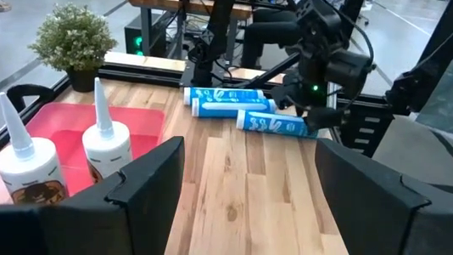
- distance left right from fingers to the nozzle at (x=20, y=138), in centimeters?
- left by 20.5cm
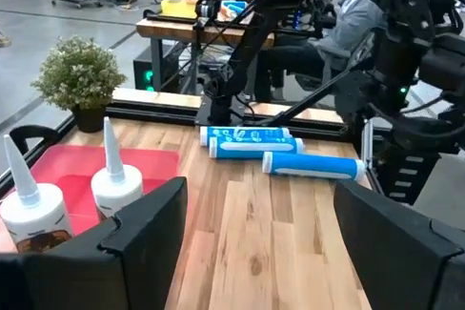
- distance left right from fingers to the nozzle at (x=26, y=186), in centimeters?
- left by 19.3cm
